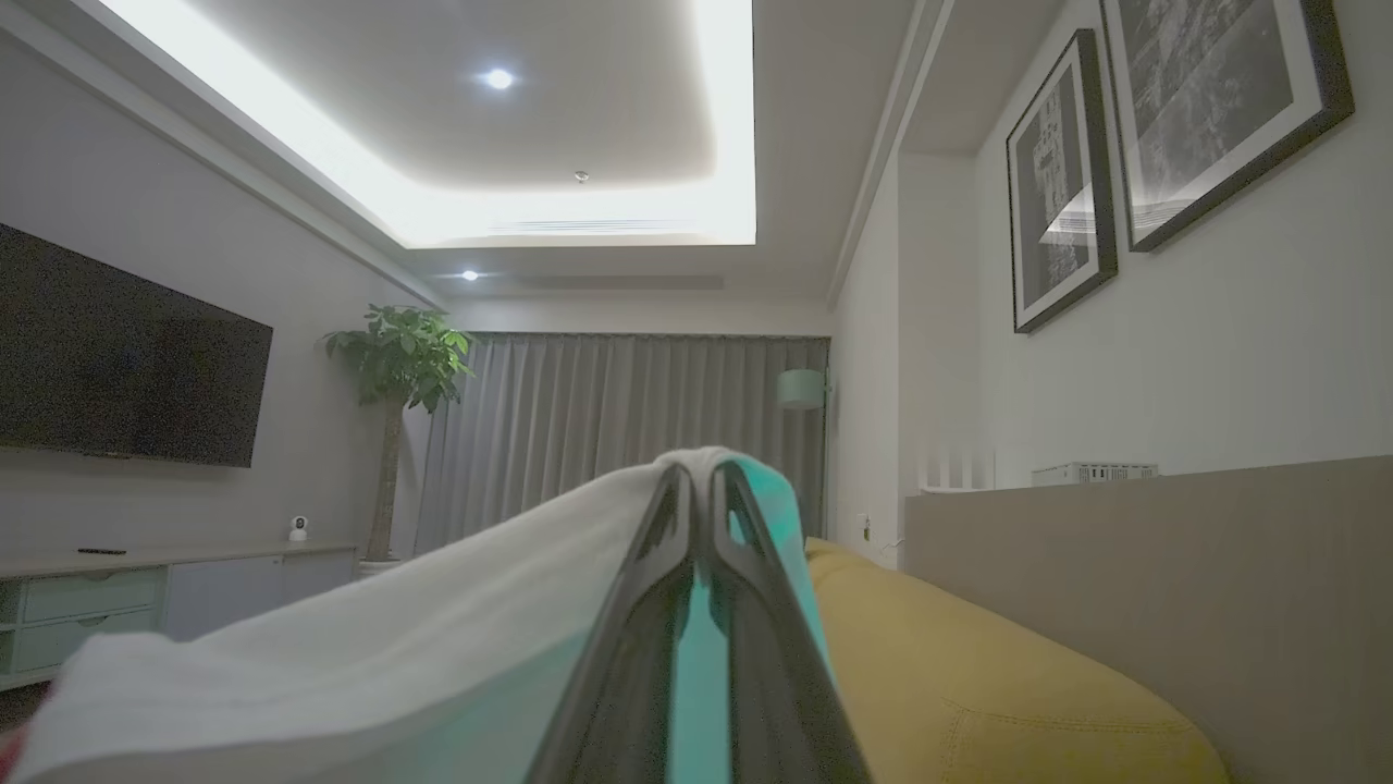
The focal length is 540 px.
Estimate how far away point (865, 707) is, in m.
0.705
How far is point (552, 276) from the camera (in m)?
4.024
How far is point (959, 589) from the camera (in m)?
1.239
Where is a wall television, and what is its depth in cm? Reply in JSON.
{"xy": [121, 359], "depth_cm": 203.1}
